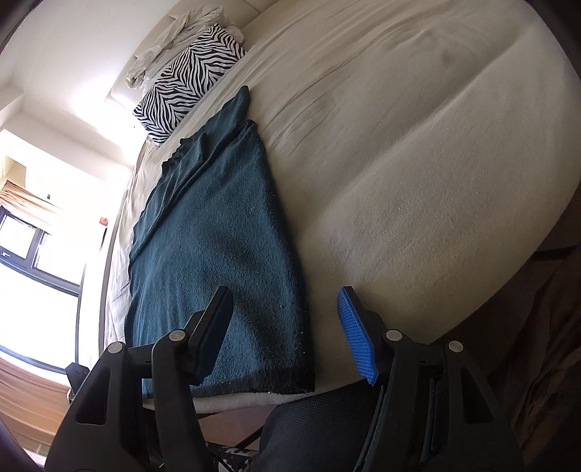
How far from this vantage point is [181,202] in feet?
1.270

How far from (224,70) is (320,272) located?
0.917 m

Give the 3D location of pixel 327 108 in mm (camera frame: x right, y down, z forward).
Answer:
(49, -142, 218)

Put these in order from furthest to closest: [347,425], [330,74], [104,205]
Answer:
[104,205] → [330,74] → [347,425]

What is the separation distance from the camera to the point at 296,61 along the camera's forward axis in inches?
12.59

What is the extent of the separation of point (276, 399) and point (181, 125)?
93.2cm

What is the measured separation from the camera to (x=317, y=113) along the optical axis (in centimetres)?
22.6

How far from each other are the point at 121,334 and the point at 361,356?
0.671 m

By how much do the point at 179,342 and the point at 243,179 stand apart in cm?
22.2

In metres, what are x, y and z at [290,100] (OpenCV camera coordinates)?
(0.009, -0.186, 0.268)

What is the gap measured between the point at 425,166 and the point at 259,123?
0.247 m

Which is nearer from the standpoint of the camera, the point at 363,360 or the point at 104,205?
the point at 363,360

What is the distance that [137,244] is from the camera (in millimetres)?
517

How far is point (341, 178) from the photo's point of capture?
176 millimetres

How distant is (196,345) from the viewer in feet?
0.246

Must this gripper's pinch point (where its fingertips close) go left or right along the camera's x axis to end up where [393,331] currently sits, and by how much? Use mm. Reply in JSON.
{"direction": "right", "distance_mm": 44}

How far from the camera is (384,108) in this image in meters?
0.169

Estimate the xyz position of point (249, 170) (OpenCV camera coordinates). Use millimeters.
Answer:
(-41, -80, 260)

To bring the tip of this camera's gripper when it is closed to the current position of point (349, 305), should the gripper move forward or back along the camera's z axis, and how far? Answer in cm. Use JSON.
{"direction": "back", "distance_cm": 2.5}

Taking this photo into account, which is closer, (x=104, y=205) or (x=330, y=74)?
(x=330, y=74)

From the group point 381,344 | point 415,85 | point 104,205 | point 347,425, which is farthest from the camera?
point 104,205

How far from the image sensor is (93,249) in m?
2.051

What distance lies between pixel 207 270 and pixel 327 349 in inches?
6.97

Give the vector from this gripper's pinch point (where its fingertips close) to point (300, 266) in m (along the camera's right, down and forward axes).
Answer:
(0.012, -0.014, 0.043)

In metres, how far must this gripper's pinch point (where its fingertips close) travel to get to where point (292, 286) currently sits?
0.033

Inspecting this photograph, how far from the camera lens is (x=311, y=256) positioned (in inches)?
6.63
